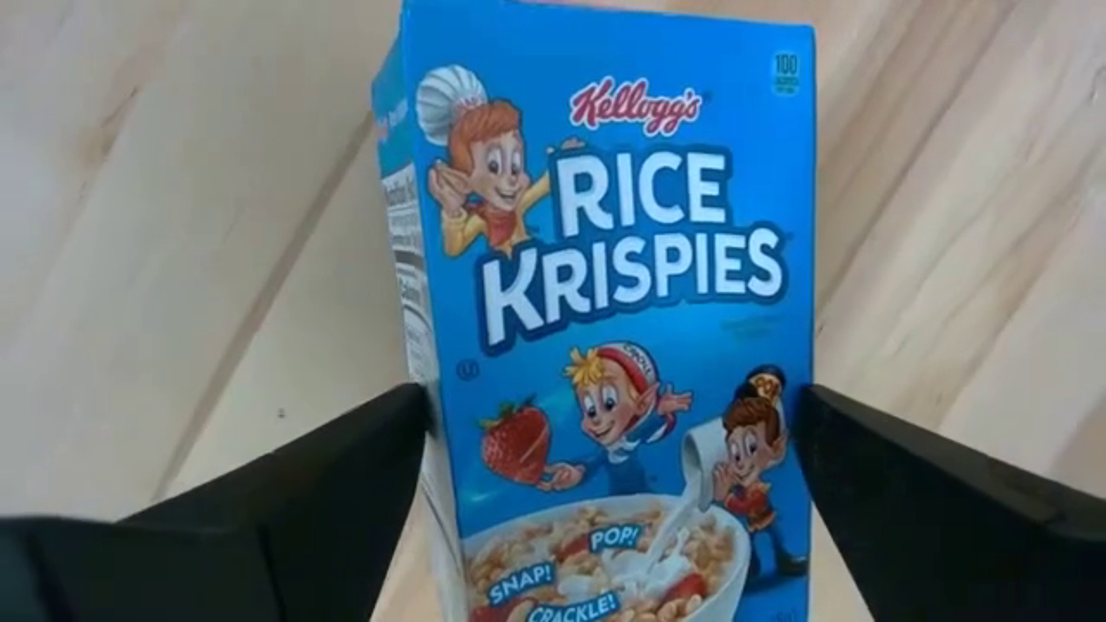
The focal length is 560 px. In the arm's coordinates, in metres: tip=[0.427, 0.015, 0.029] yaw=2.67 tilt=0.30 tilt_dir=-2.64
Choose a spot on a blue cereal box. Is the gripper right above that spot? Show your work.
Blue cereal box: at (603, 329)
Going straight down, the gripper lands at: (613, 409)
Gap right in the picture: about -0.006 m
Gap up in the picture: about 0.018 m
Picture right, in the arm's axes = (cos(yaw), sin(yaw)) = (cos(2.67), sin(2.67)) = (-0.891, 0.454)
Picture up, in the arm's axes = (-sin(yaw), cos(yaw)) = (-0.454, -0.891)
Move = gap right * picture right + gap up * picture up = -0.006 * (-0.891, 0.454) + 0.018 * (-0.454, -0.891) = (-0.003, -0.019) m
Target = tip + move = (0.427, 0.015) + (-0.003, -0.019) = (0.424, -0.004) m
Length of the move = sqrt((-0.003)^2 + (-0.019)^2) = 0.019 m
Lined up (within 0.02 m)? 0.019 < 0.02, so yes
